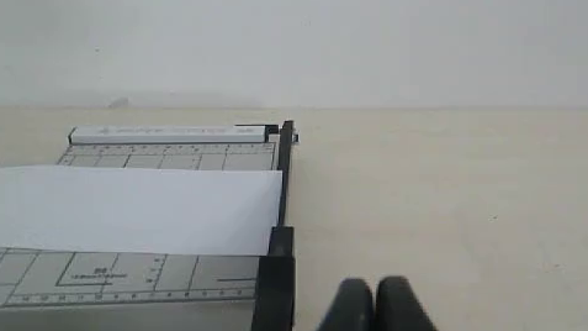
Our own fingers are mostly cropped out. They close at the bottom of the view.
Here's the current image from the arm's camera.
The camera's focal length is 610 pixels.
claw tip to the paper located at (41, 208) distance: 39.4 centimetres.
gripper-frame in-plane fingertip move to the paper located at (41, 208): Left by 23.4 centimetres; down by 11.2 centimetres.
